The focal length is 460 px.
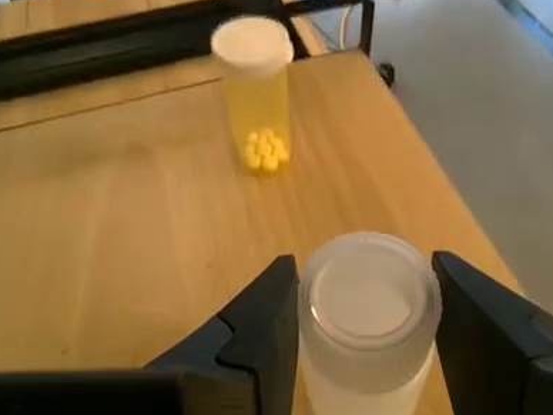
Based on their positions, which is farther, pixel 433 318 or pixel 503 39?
pixel 503 39

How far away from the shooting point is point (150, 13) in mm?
504

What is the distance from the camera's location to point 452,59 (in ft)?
5.806

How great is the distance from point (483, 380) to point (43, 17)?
23.92 inches

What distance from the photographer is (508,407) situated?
0.064 metres

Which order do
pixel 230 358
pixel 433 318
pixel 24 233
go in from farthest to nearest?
1. pixel 24 233
2. pixel 433 318
3. pixel 230 358

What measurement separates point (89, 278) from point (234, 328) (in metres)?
0.124

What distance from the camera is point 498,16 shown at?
1.915 meters

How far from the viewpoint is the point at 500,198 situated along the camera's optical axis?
1.381 meters

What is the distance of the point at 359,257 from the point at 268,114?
9.3 cm

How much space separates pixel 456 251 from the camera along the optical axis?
0.171 meters

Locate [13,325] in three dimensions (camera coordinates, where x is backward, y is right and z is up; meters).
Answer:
(-0.171, -0.091, -0.041)

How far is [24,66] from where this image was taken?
0.473 meters

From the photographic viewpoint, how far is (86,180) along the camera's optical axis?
20.4 cm

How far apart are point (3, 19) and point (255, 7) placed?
290 mm

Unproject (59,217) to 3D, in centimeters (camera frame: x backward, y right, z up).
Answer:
(-19.5, -8.7, -0.4)

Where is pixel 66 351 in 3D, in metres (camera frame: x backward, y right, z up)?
(-0.164, -0.070, -0.048)

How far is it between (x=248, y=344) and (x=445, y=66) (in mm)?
1902

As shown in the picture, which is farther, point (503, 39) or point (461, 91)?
point (503, 39)

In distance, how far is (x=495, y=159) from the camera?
147.1 centimetres

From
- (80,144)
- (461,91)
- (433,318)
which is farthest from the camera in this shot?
(461,91)

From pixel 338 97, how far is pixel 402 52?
5.764ft

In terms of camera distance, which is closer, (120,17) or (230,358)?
(230,358)
